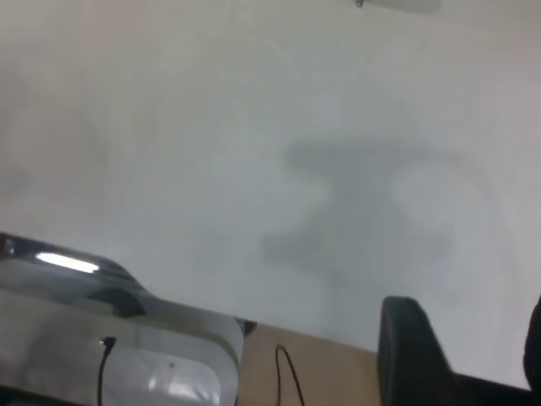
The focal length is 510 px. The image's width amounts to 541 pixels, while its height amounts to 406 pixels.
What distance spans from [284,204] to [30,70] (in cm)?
24.6

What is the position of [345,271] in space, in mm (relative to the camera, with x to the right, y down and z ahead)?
(70, 57, 455)

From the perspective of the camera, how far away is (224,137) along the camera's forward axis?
447mm

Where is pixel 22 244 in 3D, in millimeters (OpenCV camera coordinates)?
(-214, 32, 456)

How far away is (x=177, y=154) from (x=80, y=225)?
10.6 centimetres

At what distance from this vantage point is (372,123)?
0.45 meters

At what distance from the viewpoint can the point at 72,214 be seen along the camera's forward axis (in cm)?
45.4

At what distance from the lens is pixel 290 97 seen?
44.4 cm

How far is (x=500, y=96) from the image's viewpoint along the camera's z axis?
443 millimetres

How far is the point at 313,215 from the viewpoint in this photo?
0.45 metres

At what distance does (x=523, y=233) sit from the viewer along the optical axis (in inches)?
17.82

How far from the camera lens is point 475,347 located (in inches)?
18.09

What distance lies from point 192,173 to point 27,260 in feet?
0.54

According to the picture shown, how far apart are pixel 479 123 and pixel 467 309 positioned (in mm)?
163

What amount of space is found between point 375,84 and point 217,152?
5.83 inches

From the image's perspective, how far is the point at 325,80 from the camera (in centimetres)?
44.3

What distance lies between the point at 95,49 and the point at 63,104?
0.05 m

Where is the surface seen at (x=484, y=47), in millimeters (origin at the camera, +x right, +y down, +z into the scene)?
(185, -135, 440)
